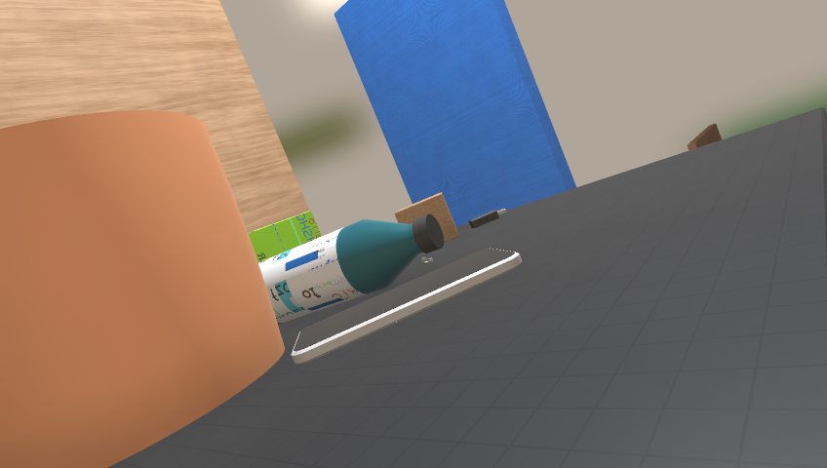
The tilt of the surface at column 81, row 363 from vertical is 5°.
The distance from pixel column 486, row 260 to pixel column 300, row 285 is 18.1 centimeters.
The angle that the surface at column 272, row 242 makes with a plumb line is 0°.
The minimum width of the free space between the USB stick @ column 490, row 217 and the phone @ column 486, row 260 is 22.8 centimeters.
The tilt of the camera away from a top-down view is 86°.
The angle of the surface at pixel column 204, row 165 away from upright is 2°.
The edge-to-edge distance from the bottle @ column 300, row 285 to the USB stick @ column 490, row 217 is 16.9 centimeters.
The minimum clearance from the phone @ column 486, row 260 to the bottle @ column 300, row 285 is 3.1 centimeters.
